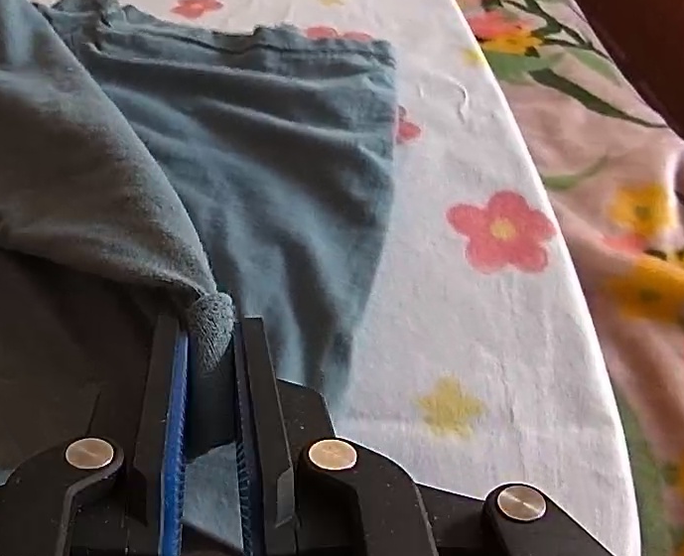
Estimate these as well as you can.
| depth to the point at (251,389) (cm) | 10.3 |
| the point at (453,181) to the point at (437,37) dist (cm) | 13.7 |
| depth reading for the point at (124,479) (cm) | 8.1 |
| the point at (634,15) range from camera (cm) | 151.4 |
| estimated depth of the point at (502,240) (cm) | 24.8 |
| the point at (453,181) depth estimate (cm) | 27.2 |
| the point at (156,394) compared to the point at (437,37), nearer | point at (156,394) |
| 3D distance between the point at (251,389) and the point at (124,479) (cm) | 2.8 |
